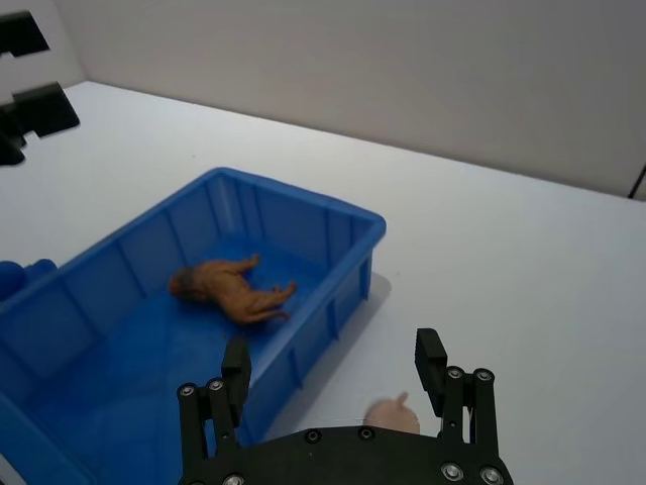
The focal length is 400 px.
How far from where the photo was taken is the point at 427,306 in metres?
0.32

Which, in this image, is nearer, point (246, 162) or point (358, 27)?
point (358, 27)

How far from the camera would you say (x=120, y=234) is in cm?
30.1

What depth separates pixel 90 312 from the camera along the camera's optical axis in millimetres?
295

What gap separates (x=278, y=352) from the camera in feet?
0.70

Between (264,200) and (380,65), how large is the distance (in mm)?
247

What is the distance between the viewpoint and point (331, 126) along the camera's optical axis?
566 millimetres

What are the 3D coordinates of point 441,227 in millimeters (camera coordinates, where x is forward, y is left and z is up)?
(393, -119, 15)

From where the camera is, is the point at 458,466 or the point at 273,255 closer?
the point at 458,466

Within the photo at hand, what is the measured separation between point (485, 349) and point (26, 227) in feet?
1.58

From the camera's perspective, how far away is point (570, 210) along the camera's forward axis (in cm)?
39.5

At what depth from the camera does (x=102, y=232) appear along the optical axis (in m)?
0.42

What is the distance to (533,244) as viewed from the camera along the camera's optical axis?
36.6 cm

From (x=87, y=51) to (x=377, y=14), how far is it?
601 millimetres

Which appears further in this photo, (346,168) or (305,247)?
(346,168)

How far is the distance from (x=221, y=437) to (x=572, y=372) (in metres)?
0.25

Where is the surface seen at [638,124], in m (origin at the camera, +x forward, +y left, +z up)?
(0.375, -0.302, 0.113)

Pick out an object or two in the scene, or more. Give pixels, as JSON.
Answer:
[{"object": "pig", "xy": [392, 412]}]
